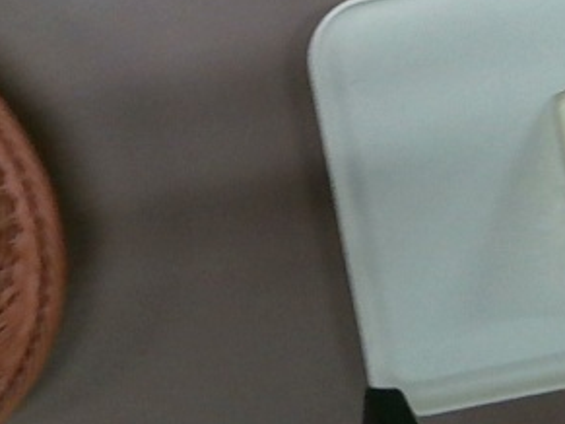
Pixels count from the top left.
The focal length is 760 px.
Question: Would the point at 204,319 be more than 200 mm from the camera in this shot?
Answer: Yes.

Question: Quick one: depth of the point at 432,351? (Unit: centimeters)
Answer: 49.3 cm.

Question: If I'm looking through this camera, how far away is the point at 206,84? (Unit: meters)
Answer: 0.427 m.

